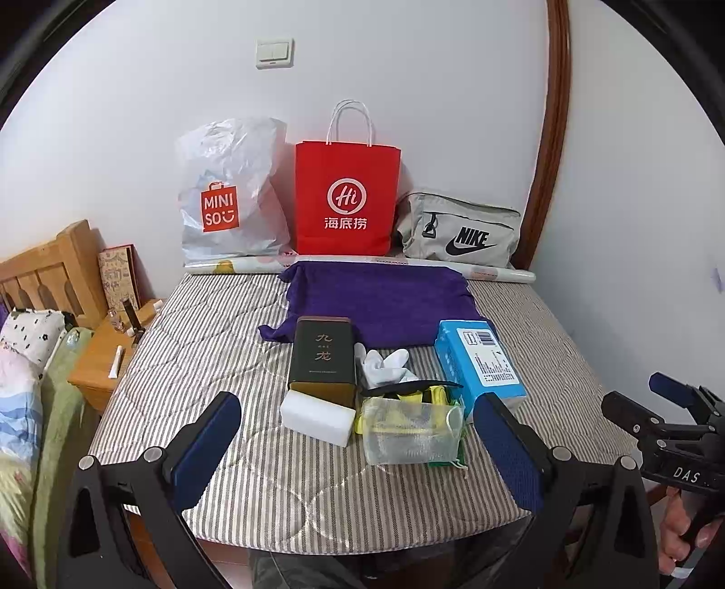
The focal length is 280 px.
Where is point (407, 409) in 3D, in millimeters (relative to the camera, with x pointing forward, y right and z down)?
(273, 51, 98)

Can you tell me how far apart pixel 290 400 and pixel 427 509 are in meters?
0.20

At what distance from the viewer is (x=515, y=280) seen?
2.173 ft

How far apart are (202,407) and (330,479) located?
19.4cm

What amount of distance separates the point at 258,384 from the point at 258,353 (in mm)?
62

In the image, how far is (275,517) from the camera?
22.7cm

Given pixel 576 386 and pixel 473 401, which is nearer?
pixel 473 401

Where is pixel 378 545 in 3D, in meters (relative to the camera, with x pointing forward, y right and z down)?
(0.214, 0.021, 0.238)

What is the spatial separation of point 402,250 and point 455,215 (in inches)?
6.99

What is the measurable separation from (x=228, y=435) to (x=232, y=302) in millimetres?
459

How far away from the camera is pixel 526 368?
0.43 metres

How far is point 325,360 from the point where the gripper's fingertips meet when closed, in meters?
0.20

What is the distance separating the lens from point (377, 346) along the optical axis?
43.1cm

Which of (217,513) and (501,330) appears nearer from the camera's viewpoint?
(217,513)

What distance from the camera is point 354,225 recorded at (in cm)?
61.9

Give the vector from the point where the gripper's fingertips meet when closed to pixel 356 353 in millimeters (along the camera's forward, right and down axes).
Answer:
(261, -1, 20)

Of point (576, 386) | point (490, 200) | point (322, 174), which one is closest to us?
point (576, 386)

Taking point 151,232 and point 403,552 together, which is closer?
point 403,552

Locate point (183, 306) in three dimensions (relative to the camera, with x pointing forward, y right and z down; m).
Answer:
(0.478, -0.349, -0.017)

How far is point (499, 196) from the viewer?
2.375 ft

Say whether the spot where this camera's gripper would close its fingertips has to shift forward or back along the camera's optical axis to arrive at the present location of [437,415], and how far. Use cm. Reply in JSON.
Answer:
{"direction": "forward", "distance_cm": 13.8}

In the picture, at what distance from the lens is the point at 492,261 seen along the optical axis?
652 mm

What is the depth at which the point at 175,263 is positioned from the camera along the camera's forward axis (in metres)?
0.72

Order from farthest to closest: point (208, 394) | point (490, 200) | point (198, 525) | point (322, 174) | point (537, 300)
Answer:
point (490, 200), point (537, 300), point (322, 174), point (208, 394), point (198, 525)

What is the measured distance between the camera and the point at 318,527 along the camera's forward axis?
225 millimetres

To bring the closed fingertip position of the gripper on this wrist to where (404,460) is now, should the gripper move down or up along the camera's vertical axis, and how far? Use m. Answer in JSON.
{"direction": "down", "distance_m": 0.129}

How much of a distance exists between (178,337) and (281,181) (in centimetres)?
41.0
